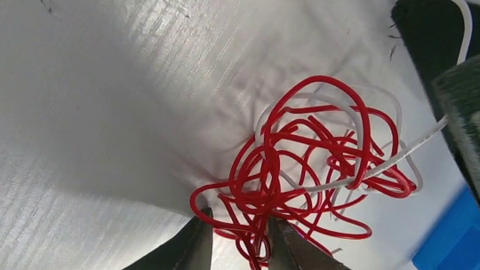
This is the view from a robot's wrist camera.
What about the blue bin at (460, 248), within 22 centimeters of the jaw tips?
No.
